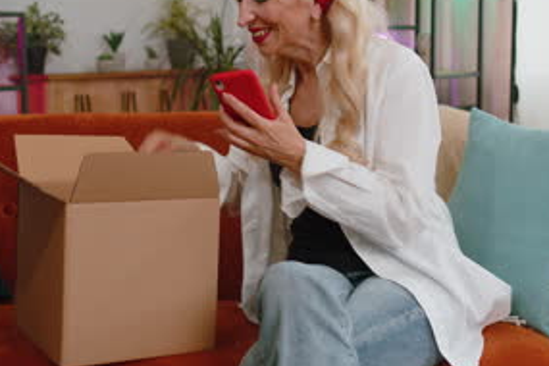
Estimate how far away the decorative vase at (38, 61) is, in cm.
457.8
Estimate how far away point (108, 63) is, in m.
4.953
